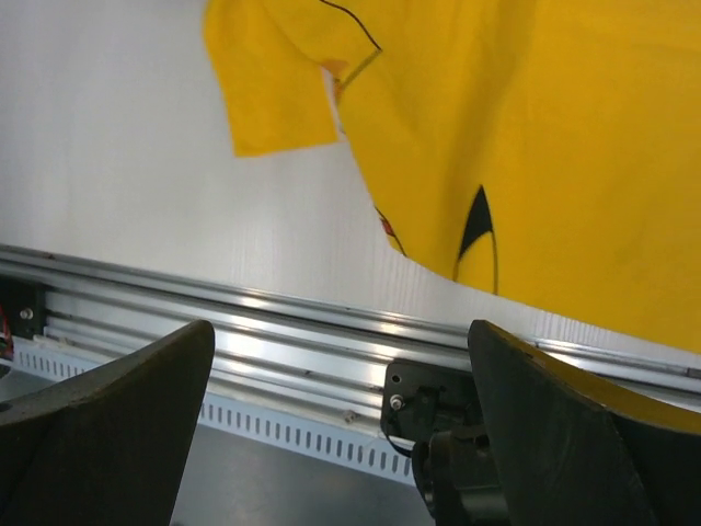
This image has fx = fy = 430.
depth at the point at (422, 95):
32.9 cm
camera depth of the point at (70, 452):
7.2 cm
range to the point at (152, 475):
10.3 cm
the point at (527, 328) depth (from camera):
33.8 cm
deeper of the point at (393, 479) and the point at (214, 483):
the point at (214, 483)
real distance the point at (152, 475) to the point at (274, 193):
30.4 cm
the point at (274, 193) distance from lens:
38.3 cm
